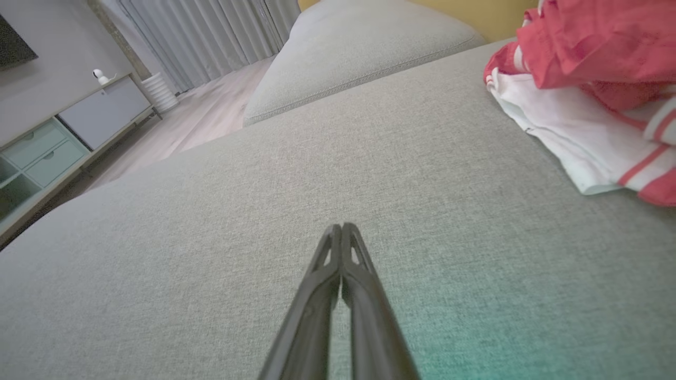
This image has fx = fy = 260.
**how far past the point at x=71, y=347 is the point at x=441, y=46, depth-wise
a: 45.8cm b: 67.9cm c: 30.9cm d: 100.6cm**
c

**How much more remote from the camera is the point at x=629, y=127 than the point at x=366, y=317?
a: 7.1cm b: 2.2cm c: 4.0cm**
a

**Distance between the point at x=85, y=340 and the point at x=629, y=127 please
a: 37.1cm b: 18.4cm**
a

